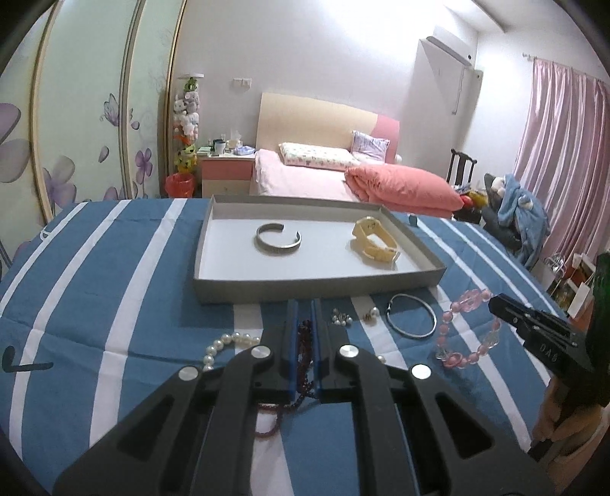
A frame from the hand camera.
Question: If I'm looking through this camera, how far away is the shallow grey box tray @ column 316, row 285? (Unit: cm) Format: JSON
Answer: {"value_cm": 24.0}

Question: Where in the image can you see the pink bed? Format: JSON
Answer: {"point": [305, 179]}

